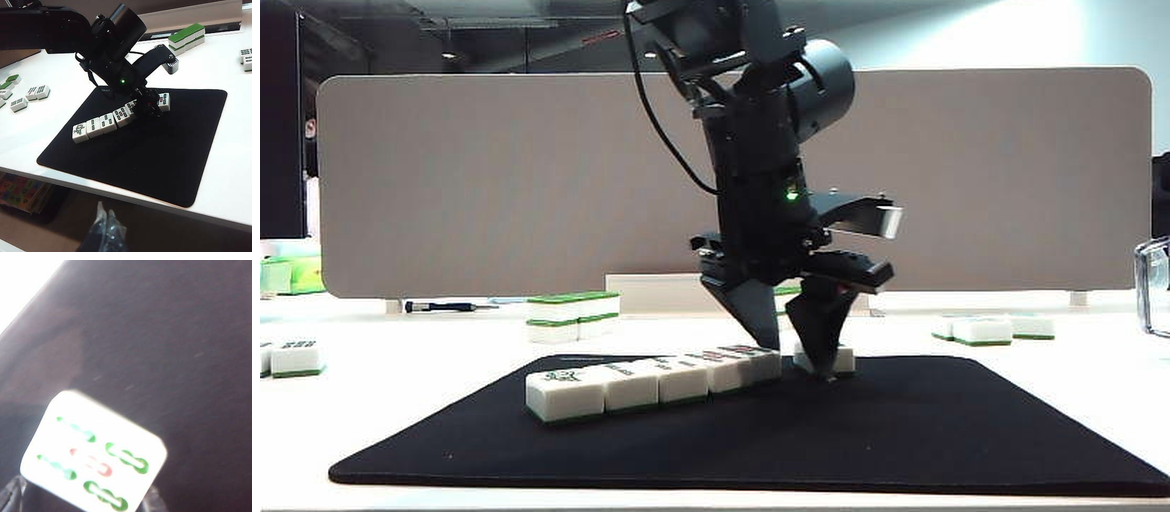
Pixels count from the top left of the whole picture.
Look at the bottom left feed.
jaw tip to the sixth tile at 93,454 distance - 0.019 meters
